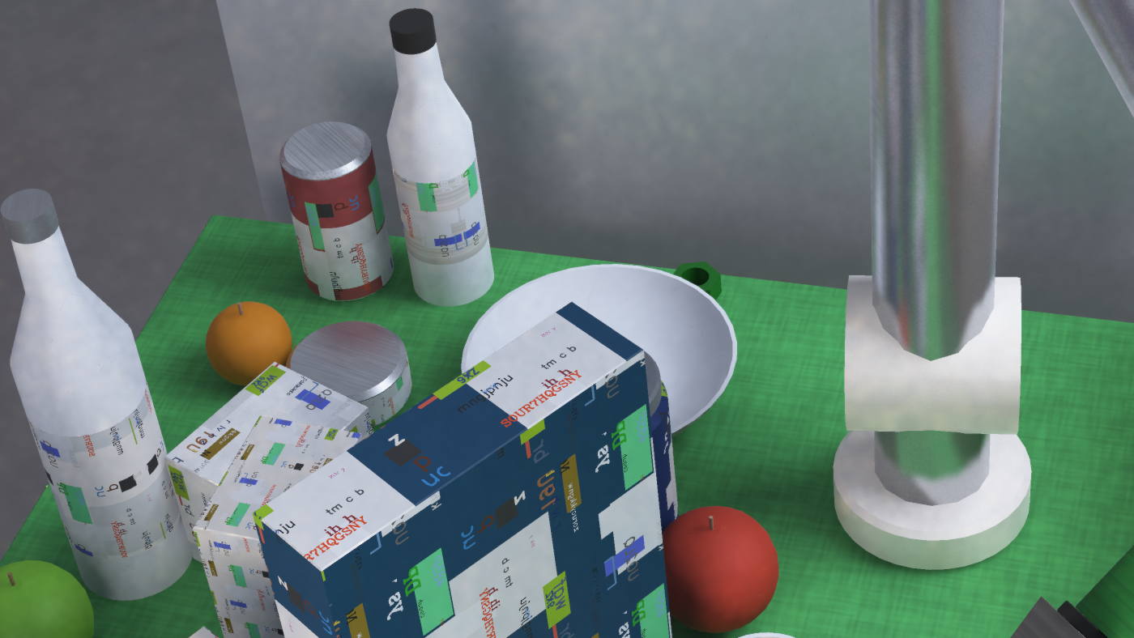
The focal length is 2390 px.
Q1. The can seen at x=337, y=210 or the bottle seen at x=91, y=417, farther from camera?
A1. the can

Q2. I'd like the distance from the camera to the spot at pixel x=1045, y=359. Give it in feet.
A2. 5.4 feet

Q3. What's the range from the camera to the spot at pixel x=748, y=584? Give it in feet.
A3. 4.7 feet

Q4. the depth at the spot at pixel x=428, y=301? Give it in feet.
A4. 5.7 feet

Q5. How much distance separates the camera from the spot at pixel x=509, y=600? Give it in feet.
A5. 4.2 feet

Q6. Tell me how far into the scene the spot at pixel x=995, y=26 sits, measured from the camera. Give it in feet.
A6. 4.2 feet

Q7. Tell me the distance from the viewpoint to the spot at pixel x=837, y=55. Give it in feet.
A7. 5.6 feet

